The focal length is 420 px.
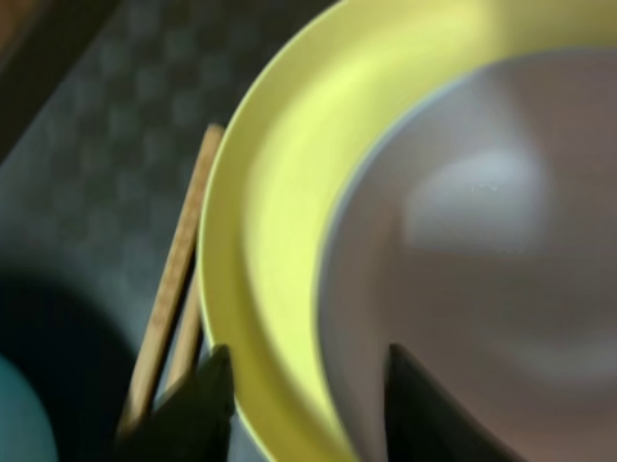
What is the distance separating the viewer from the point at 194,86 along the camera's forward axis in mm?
154

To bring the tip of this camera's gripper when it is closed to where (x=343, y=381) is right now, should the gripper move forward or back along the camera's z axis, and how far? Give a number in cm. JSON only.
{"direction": "forward", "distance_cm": 4.4}

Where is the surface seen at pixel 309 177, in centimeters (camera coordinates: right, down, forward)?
(0.0, -1.8, 14.0)

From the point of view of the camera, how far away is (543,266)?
0.137 meters

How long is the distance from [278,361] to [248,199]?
5.5cm

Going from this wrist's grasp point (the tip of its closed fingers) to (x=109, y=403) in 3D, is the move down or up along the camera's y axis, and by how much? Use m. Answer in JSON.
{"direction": "down", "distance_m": 0.029}

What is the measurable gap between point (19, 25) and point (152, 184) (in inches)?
3.45

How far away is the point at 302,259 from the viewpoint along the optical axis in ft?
0.463

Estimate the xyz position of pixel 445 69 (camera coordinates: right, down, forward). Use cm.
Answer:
(4.5, -5.3, 13.6)

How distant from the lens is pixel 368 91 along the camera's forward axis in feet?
0.451

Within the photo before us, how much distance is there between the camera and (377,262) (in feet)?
0.460

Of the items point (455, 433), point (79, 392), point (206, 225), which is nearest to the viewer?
point (455, 433)

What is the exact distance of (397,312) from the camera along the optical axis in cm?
13.9

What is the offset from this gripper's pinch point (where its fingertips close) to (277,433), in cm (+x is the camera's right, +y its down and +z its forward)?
(-0.8, 2.9, 3.5)

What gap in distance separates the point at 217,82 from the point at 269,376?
10.6 cm

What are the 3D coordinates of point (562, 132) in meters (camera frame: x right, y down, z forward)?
(0.082, -0.032, 0.135)

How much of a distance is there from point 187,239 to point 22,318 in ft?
0.237

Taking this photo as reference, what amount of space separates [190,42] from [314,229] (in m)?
0.085

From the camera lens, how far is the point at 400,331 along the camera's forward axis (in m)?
0.139

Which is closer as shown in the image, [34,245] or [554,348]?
[554,348]

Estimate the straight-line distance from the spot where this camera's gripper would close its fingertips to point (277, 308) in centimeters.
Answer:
4.7

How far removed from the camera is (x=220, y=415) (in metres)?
0.086

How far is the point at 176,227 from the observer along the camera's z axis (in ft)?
0.488

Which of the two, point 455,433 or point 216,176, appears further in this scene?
point 216,176

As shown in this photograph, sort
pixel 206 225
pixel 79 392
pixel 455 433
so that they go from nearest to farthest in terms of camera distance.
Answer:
pixel 455 433 → pixel 206 225 → pixel 79 392

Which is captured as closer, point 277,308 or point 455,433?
point 455,433

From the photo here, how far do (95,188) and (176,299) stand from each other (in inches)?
2.09
